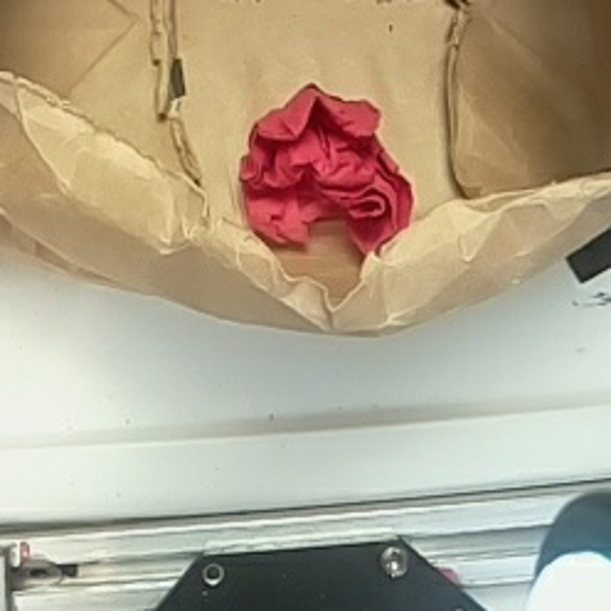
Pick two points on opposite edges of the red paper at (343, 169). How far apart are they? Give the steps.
Actual size ~ 5.3 cm
Edge pixels: (243, 161), (405, 175)
Size in the image = sqrt((405 - 243)**2 + (175 - 161)**2) = 163 px
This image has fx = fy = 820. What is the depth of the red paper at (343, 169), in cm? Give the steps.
Distance from the camera = focal length * actual size / size in the image = 820 * 5.3 / 163 = 26.7 cm
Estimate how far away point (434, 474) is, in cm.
28.0
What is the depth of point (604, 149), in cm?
28.2
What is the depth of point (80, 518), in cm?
28.0
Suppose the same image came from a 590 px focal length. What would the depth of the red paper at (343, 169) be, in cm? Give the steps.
Distance from the camera = focal length * actual size / size in the image = 590 * 5.3 / 163 = 19.2 cm
